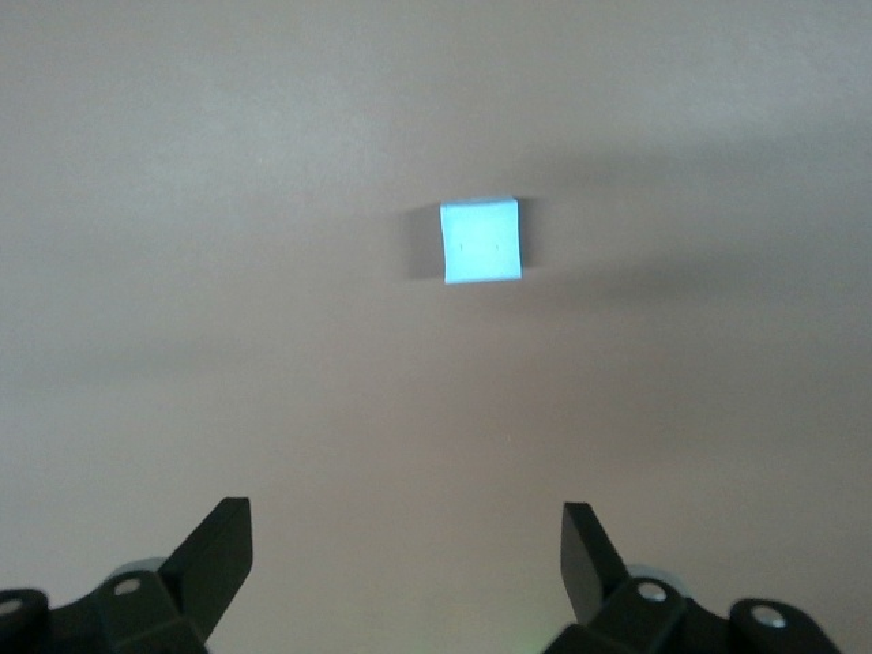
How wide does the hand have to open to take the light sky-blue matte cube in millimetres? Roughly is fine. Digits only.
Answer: 57
